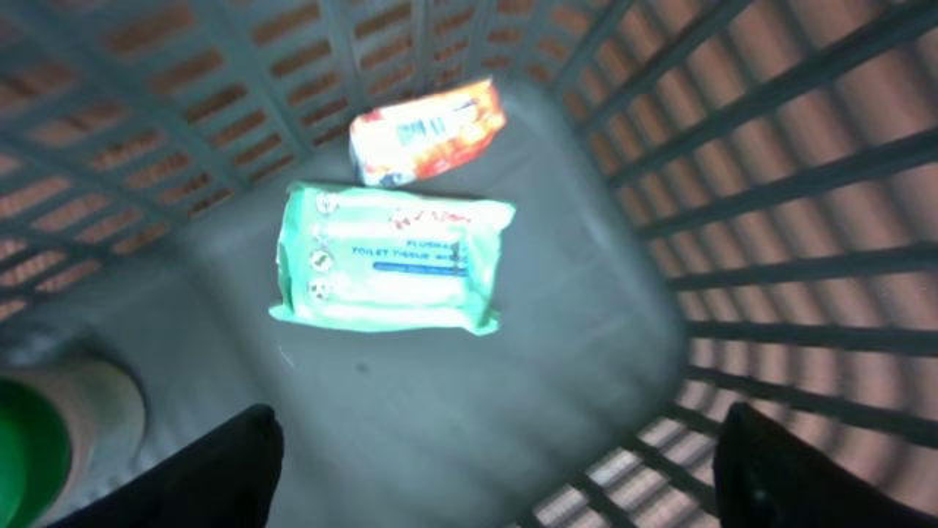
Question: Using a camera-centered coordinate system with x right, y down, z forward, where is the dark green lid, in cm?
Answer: -16.5, 6.3, 17.8

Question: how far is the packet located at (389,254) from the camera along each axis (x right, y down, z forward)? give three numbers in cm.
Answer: -4.3, -0.6, 25.2

